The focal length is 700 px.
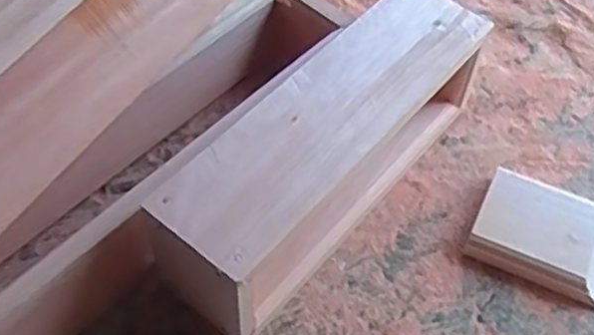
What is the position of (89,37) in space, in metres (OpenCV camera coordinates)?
(-0.190, -0.119, 0.645)

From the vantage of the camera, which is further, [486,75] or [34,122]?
[486,75]

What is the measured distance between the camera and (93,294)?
0.65 metres

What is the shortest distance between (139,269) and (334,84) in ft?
0.86

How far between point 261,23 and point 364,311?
13.61 inches

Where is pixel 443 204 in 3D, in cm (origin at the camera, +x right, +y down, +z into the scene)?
(15.9, 4.1, 76.2)

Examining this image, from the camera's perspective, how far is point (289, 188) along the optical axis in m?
0.60

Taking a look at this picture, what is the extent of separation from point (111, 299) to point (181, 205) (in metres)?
0.15

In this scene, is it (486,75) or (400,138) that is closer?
(400,138)

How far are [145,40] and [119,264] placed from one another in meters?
0.21

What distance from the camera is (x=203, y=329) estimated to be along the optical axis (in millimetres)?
670

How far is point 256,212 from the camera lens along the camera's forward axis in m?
0.58

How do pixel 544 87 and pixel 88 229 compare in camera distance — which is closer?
pixel 88 229

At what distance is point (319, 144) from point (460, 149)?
0.816 ft

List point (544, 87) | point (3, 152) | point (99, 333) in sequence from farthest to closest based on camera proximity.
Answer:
1. point (544, 87)
2. point (99, 333)
3. point (3, 152)

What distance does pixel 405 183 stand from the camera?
77.6 cm

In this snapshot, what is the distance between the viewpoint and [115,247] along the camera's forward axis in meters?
0.64

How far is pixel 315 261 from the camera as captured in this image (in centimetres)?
70.3

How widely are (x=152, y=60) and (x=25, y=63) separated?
0.12 meters

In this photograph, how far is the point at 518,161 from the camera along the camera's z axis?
79.4 cm

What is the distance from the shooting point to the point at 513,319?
0.68 m

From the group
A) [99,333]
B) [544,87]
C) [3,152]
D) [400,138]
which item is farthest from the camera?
[544,87]

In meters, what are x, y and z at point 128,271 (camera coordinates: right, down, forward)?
(-0.161, 0.099, 0.675)
